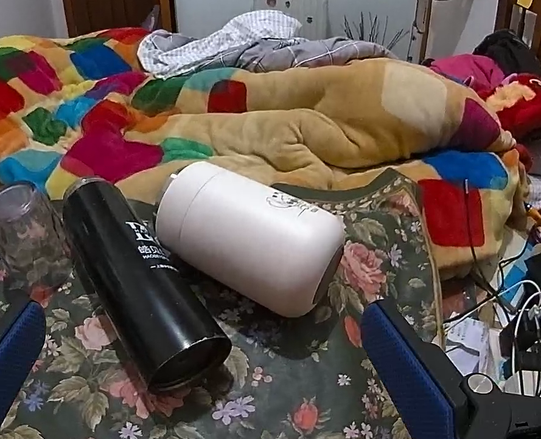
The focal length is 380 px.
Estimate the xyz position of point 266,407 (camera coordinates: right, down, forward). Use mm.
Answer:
(2, 131, 241)

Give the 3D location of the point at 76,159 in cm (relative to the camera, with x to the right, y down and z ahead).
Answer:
(-30.8, -9.6, 54.2)

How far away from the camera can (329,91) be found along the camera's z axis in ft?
2.069

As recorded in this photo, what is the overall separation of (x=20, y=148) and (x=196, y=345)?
23.91 inches

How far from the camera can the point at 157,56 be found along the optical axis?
2.982 feet

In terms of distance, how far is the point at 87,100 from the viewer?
2.455 ft

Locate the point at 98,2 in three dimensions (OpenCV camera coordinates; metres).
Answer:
(-1.209, -1.616, 2.236)

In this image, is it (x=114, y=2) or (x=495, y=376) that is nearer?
(x=495, y=376)

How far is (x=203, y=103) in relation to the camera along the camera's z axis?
724 millimetres

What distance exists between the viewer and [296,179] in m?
0.565

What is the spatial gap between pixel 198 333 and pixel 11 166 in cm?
54.4

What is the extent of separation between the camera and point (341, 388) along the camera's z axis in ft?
0.833

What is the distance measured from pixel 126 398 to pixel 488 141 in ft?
2.311

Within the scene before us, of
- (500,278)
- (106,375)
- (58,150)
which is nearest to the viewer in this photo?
(106,375)

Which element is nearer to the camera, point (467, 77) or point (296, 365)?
point (296, 365)

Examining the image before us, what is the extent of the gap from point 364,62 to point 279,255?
50.4 centimetres

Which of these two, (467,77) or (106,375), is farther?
(467,77)

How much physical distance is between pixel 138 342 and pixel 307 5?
5.695 ft

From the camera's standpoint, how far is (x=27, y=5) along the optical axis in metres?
1.847

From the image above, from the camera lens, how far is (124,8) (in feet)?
7.504

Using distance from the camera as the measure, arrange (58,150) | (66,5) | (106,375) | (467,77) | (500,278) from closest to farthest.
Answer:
(106,375) → (500,278) → (58,150) → (467,77) → (66,5)

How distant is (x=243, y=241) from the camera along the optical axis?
25.8cm

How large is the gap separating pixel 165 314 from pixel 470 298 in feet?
1.621
